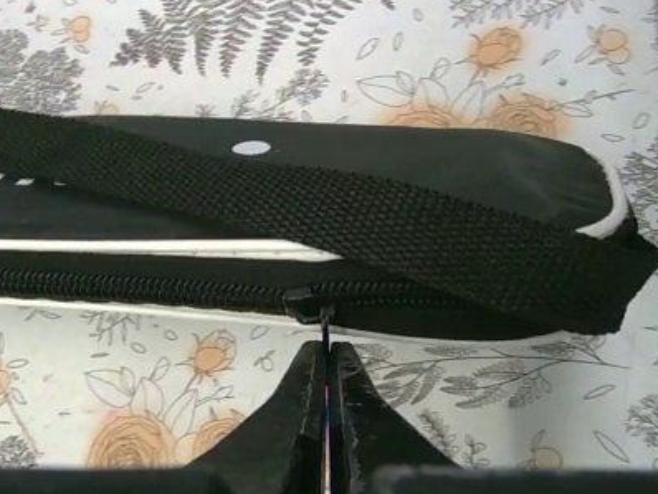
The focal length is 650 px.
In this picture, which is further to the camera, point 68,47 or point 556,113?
point 68,47

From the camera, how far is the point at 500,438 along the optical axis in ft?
0.739

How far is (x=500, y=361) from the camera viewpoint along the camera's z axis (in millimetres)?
234

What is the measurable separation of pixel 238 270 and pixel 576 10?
205mm

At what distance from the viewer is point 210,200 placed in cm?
14.5

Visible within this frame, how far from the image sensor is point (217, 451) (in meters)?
0.086

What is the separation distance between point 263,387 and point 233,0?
187 mm

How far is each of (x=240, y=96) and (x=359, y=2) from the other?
0.225 ft

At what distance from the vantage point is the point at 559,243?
0.125 metres

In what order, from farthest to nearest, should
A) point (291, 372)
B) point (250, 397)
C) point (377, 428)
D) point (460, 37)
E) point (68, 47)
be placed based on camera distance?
point (68, 47) > point (460, 37) > point (250, 397) > point (291, 372) > point (377, 428)

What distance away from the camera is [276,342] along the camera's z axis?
25.8 centimetres

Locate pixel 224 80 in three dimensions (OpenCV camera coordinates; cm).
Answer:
(-4.9, -7.7, 30.4)

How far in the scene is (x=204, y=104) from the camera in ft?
0.993

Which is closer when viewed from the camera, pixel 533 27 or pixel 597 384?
pixel 597 384

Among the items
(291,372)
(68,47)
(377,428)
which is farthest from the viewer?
(68,47)

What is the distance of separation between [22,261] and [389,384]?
5.48 inches

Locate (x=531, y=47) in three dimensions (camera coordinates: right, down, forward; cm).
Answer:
(8.3, -8.2, 26.9)

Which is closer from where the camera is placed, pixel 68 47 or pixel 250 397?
pixel 250 397

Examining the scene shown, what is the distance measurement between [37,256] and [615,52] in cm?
22.6

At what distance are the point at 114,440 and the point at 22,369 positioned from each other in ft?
0.192

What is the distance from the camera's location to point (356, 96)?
0.929 feet

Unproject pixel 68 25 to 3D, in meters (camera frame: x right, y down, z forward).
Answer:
(-0.135, -0.115, 0.341)

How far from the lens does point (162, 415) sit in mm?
261
